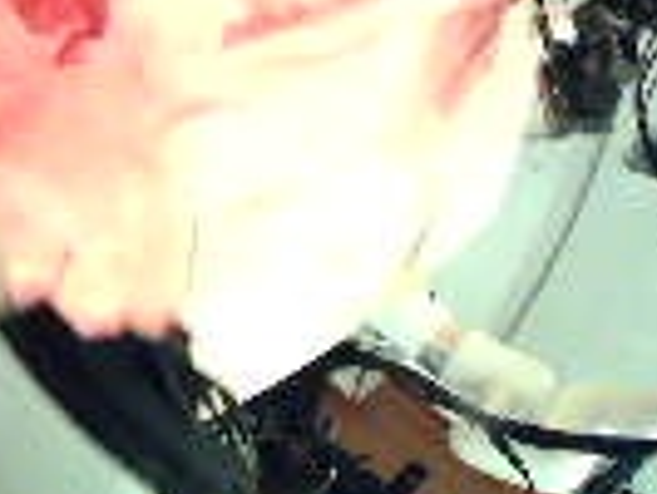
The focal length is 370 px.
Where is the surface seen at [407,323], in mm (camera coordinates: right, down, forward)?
(124, 122, 620)

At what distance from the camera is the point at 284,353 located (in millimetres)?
447

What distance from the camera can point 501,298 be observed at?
1.458 m

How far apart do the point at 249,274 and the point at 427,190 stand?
26.5 cm

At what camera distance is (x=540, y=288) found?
1331 mm

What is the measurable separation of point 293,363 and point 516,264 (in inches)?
44.34

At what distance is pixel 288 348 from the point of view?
44.7 centimetres

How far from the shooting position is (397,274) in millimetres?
556

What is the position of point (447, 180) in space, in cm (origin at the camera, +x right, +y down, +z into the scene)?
(16.0, -8.1, 50.8)

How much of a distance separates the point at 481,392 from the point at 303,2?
0.568 metres

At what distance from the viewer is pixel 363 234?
0.409m

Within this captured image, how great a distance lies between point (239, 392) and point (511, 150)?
63.0 cm

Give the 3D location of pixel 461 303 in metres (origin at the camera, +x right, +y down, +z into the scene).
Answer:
(0.541, 0.251, 1.597)

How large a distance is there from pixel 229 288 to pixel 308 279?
0.322 ft

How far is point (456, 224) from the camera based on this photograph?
2.137ft

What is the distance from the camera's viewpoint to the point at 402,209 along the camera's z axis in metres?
0.448

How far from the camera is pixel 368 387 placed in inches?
65.27
